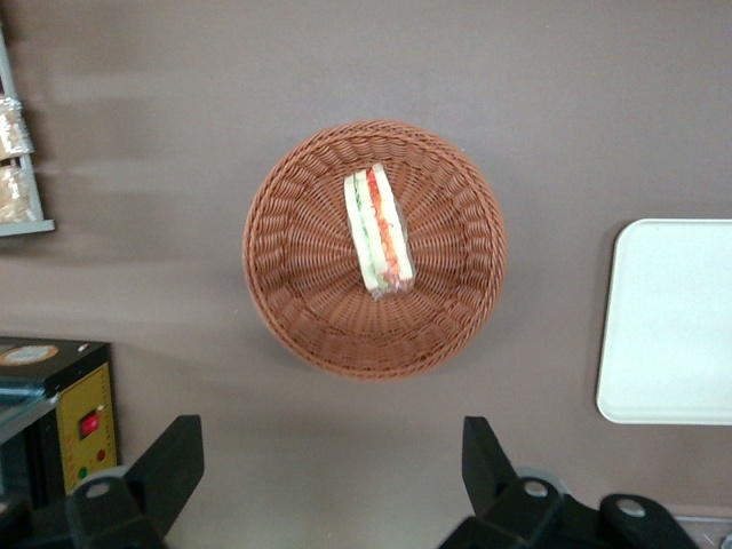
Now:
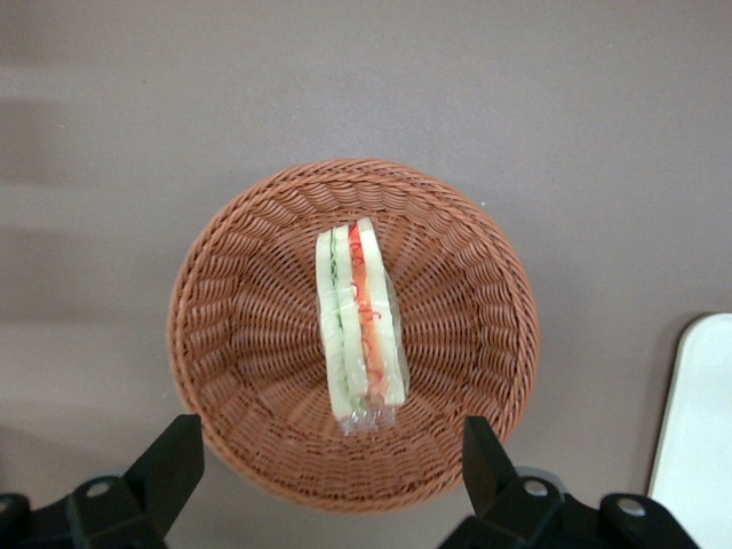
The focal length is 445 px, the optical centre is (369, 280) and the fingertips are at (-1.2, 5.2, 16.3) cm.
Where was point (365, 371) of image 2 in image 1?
[385, 260]
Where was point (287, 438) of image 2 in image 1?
[330, 334]
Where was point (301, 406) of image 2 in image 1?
[338, 309]
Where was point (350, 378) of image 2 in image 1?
[375, 263]
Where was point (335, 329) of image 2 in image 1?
[363, 236]
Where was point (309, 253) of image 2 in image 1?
[338, 193]
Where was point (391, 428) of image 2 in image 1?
[406, 321]
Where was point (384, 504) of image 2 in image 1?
[405, 371]
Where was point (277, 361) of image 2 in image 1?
[319, 276]
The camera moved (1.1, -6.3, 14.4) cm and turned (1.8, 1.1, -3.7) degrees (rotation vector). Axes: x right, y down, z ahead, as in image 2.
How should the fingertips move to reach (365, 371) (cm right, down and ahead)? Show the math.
Same point in image 1: (385, 260)
Lens distortion: small
Corrected for the turn = (385, 260) rotated by (-1.8, -1.1, 3.7) degrees = (377, 275)
Shift in y = 275 - 371 = -96 px
Pixels from centre = 275 - 280 = -5 px
Depth = (focal length * move down - pixels from centre * move ahead) / shift = (445 * (-6.3) - (-5) * 14.4) / (-96) = (-2803.5 - (-72)) / (-96) = -2731.5 / (-96) = 28.5 cm
Right of the camera = (x - centre x) * depth / focal length = (365 - 369) * 28.5 / 445 = -0.3 cm
Down from the camera = (y - centre y) * depth / focal length = (371 - 280) * 28.5 / 445 = 5.8 cm
From the fingertips = (right, down, depth) - fingertips = (-0.3, 5.8, 28.5) - (-1.2, 5.2, 16.3) = (0.9, 0.6, 12.2) cm
Between the fingers? no
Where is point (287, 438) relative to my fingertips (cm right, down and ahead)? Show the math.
Same point in image 1: (330, 334)
Lens distortion: small
Corrected for the turn = (330, 334) rotated by (-1.8, -1.1, 3.7) degrees = (317, 345)
Shift in y = 345 - 438 = -93 px
Pixels from centre = 345 - 280 = 65 px
Depth = (focal length * move down - pixels from centre * move ahead) / shift = (445 * (-6.3) - 65 * 14.4) / (-93) = (-2803.5 - 936) / (-93) = -3739.5 / (-93) = 40.2 cm
Right of the camera = (x - centre x) * depth / focal length = (287 - 369) * 40.2 / 445 = -7.4 cm
Down from the camera = (y - centre y) * depth / focal length = (438 - 280) * 40.2 / 445 = 14.3 cm
From the fingertips = (right, down, depth) - fingertips = (-7.4, 14.3, 40.2) - (-1.2, 5.2, 16.3) = (-6.2, 9.1, 23.9) cm
Between the fingers? no
